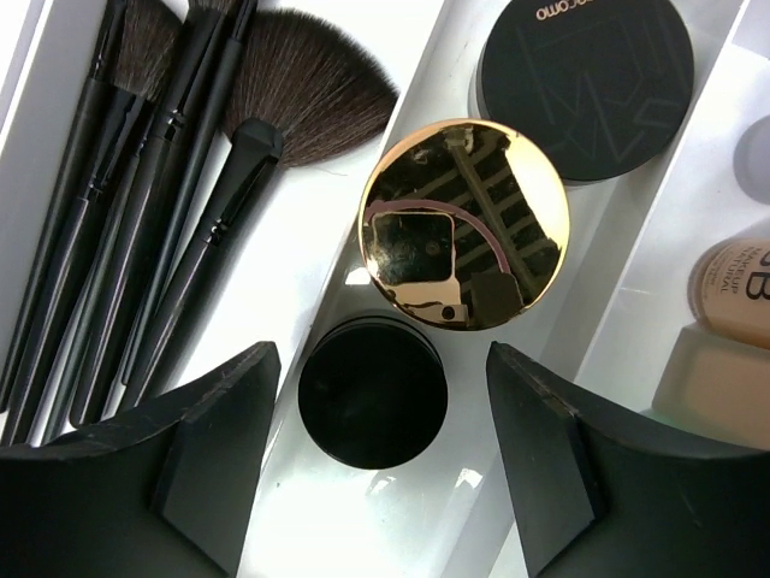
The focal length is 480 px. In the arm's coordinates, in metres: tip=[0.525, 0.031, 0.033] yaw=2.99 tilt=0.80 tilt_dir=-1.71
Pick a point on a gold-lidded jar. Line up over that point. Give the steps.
Gold-lidded jar: pixel (466, 224)
Going straight down, the gripper lands at: (380, 353)
Gap right in the image ≈ 0.023 m
Gap up in the image ≈ 0.038 m
Image right, in the arm's axes = (cos(yaw), sin(yaw)) = (cos(2.99), sin(2.99)) = (-0.989, 0.151)
Image up, in the arm's axes = (-sin(yaw), cos(yaw)) = (-0.151, -0.989)
Move = gap right * image right + gap up * image up = 0.023 * (-0.989, 0.151) + 0.038 * (-0.151, -0.989) = (-0.028, -0.034) m
Target = tip + move = (0.525, 0.031) + (-0.028, -0.034) = (0.497, -0.003) m
Distance to move = sqrt((-0.028)^2 + (-0.034)^2) = 0.044 m
Already lined up (within 0.02 m)? 0.044 >= 0.02, so no
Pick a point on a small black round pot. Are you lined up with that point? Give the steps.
Small black round pot: pixel (372, 391)
Going straight down, the gripper lands at: (380, 353)
Gap right in the image ≈ -0.003 m
Gap up in the image ≈ -0.010 m
Image right, in the arm's axes = (cos(yaw), sin(yaw)) = (cos(2.99), sin(2.99)) = (-0.989, 0.151)
Image up, in the arm's axes = (-sin(yaw), cos(yaw)) = (-0.151, -0.989)
Move = gap right * image right + gap up * image up = -0.003 * (-0.989, 0.151) + (-0.010) * (-0.151, -0.989) = (0.004, 0.009) m
Target = tip + move = (0.525, 0.031) + (0.004, 0.009) = (0.529, 0.040) m
Distance to move = sqrt(0.004^2 + 0.009^2) = 0.010 m
Lined up (within 0.02 m)? 0.010 < 0.02, so yes
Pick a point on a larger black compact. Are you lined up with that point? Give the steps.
Larger black compact: pixel (586, 75)
Going straight down, the gripper lands at: (380, 353)
Gap right in the image ≈ 0.061 m
Gap up in the image ≈ 0.082 m
Image right, in the arm's axes = (cos(yaw), sin(yaw)) = (cos(2.99), sin(2.99)) = (-0.989, 0.151)
Image up, in the arm's axes = (-sin(yaw), cos(yaw)) = (-0.151, -0.989)
Move = gap right * image right + gap up * image up = 0.061 * (-0.989, 0.151) + 0.082 * (-0.151, -0.989) = (-0.073, -0.072) m
Target = tip + move = (0.525, 0.031) + (-0.073, -0.072) = (0.452, -0.041) m
Distance to move = sqrt((-0.073)^2 + (-0.072)^2) = 0.103 m
Lined up (within 0.02 m)? 0.103 >= 0.02, so no
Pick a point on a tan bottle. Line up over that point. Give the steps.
Tan bottle: pixel (727, 289)
Going straight down, the gripper lands at: (380, 353)
Gap right in the image ≈ 0.109 m
Gap up in the image ≈ 0.019 m
Image right, in the arm's axes = (cos(yaw), sin(yaw)) = (cos(2.99), sin(2.99)) = (-0.989, 0.151)
Image up, in the arm's axes = (-sin(yaw), cos(yaw)) = (-0.151, -0.989)
Move = gap right * image right + gap up * image up = 0.109 * (-0.989, 0.151) + 0.019 * (-0.151, -0.989) = (-0.111, -0.002) m
Target = tip + move = (0.525, 0.031) + (-0.111, -0.002) = (0.414, 0.029) m
Distance to move = sqrt((-0.111)^2 + (-0.002)^2) = 0.111 m
Already lined up (within 0.02 m)? 0.111 >= 0.02, so no
